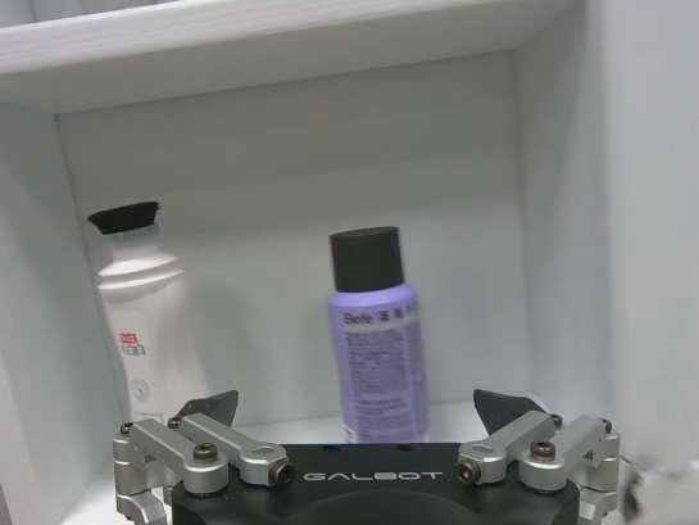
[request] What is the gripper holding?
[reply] Nothing
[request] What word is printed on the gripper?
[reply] GALBOT
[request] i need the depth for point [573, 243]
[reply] Approx. 24 cm.
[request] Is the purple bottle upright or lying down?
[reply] Upright
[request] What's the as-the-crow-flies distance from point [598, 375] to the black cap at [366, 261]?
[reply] Approx. 12 cm.
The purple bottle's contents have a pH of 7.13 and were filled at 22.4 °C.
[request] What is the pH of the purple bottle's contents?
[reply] pH 7.13
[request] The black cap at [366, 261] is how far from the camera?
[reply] Approx. 23 cm.
